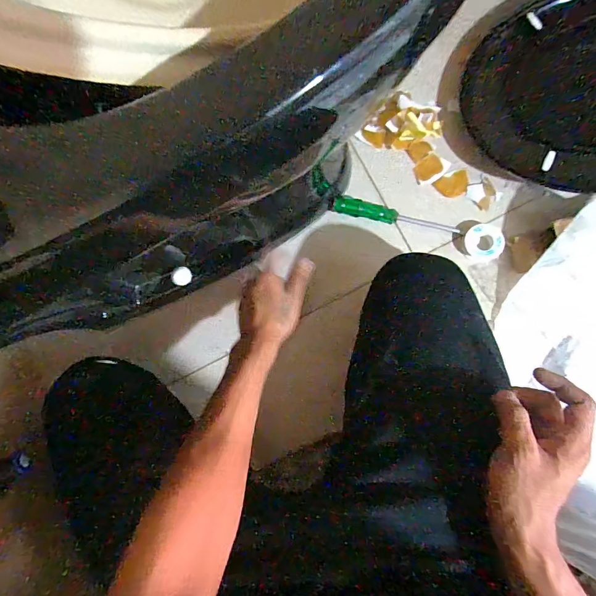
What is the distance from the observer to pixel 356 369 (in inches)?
17.22

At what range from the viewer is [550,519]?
0.288 meters

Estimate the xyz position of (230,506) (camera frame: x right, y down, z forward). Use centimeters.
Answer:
(-5.9, 18.1, 32.4)

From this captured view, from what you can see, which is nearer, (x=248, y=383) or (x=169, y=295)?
(x=248, y=383)

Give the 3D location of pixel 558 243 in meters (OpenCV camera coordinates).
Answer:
(0.335, -0.070, 0.480)

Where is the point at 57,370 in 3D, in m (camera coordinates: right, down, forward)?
(-0.287, 0.086, 0.444)

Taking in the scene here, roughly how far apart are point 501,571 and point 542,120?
53.4cm

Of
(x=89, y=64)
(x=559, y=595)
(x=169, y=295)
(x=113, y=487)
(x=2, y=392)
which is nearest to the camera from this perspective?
(x=89, y=64)

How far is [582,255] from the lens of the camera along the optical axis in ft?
1.584

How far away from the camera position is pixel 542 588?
276mm

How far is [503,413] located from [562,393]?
51mm

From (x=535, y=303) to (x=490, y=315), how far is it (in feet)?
0.191

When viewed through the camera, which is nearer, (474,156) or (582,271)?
(582,271)

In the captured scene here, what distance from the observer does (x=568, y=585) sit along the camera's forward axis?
0.277 meters

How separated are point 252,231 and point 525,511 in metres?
0.440

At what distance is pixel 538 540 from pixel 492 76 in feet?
1.872

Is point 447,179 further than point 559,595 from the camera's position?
Yes

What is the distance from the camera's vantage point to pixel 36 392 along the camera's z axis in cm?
42.7

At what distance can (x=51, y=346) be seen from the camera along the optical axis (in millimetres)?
439

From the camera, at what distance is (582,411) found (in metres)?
0.303

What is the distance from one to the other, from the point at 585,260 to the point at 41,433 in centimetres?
69.9

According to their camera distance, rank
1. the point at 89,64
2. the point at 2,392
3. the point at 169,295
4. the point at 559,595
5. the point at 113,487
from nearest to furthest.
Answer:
1. the point at 89,64
2. the point at 559,595
3. the point at 2,392
4. the point at 113,487
5. the point at 169,295

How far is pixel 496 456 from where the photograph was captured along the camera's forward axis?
12.23 inches
